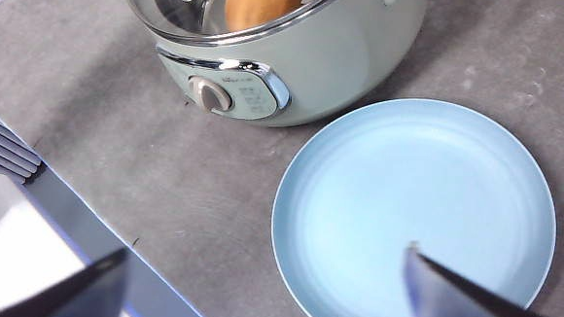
Depth-wise, along the approach, the plate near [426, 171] lies in front of the fingers by 0.216 m.
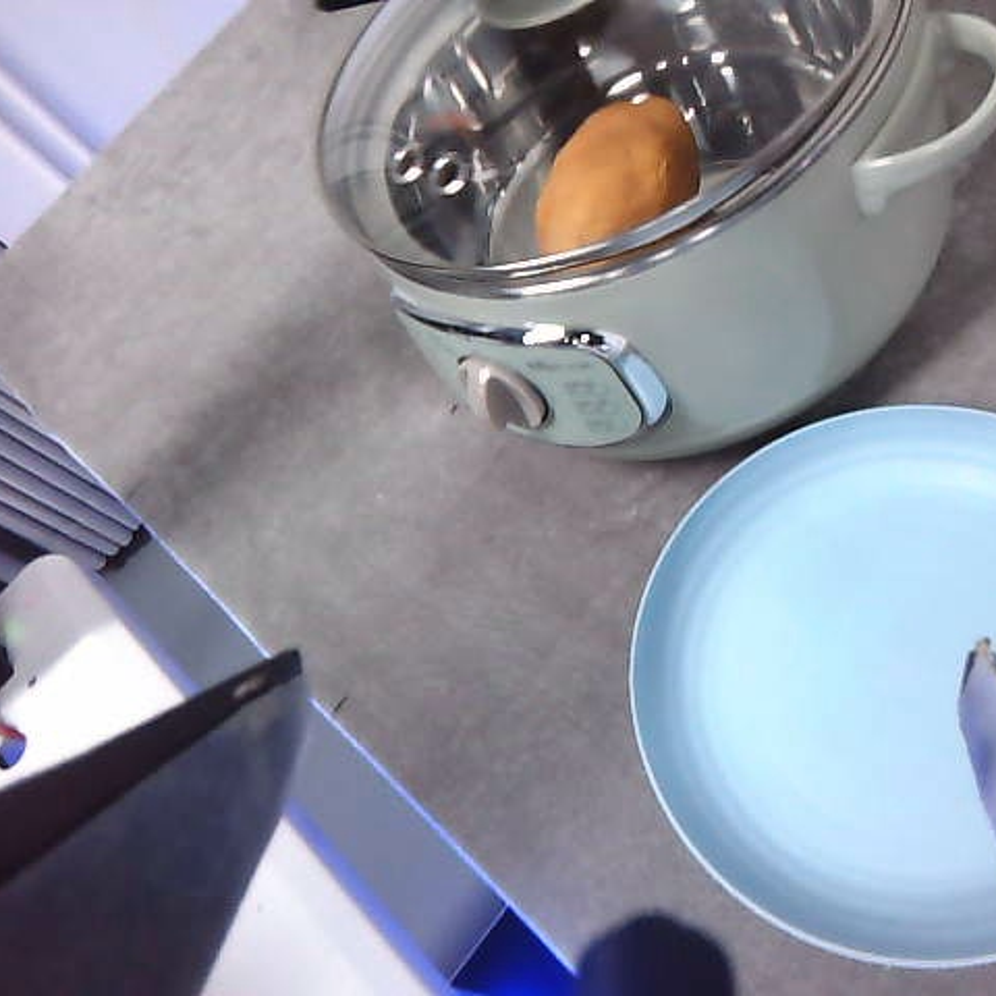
Depth-wise, along the approach, the lid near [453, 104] lies in front of the fingers by 0.343 m.
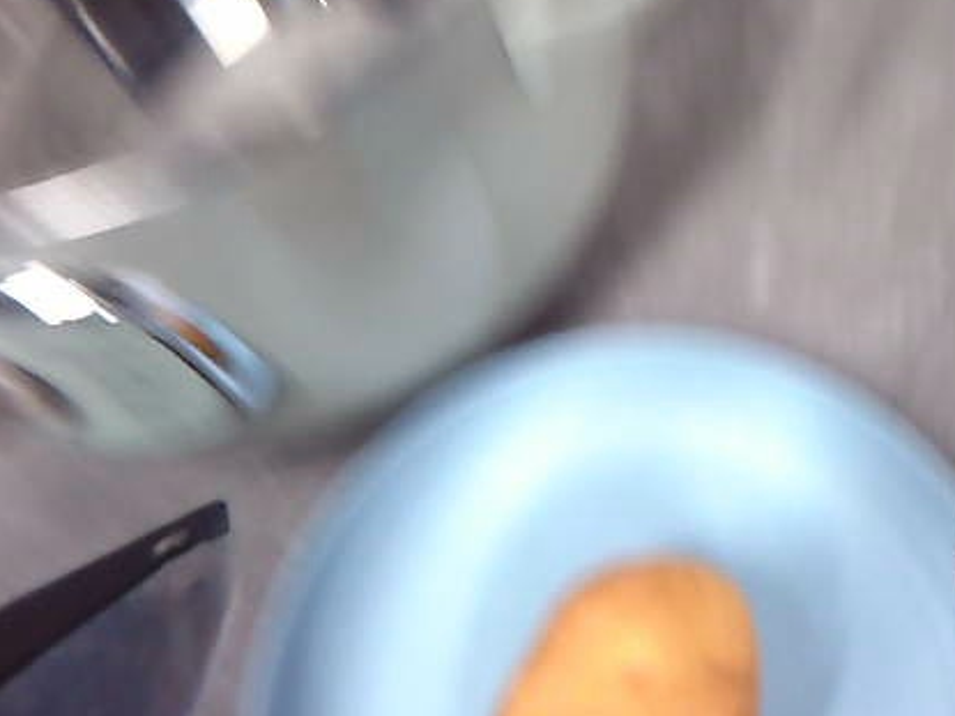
Depth-wise, along the approach, the plate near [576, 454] lies in front of the fingers by 0.161 m.
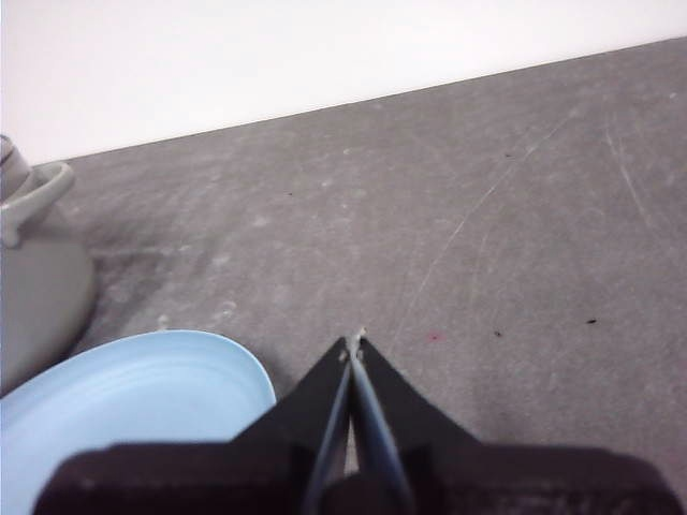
Depth-wise, along the approach, the plate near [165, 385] lies in front of the fingers by 0.141 m.
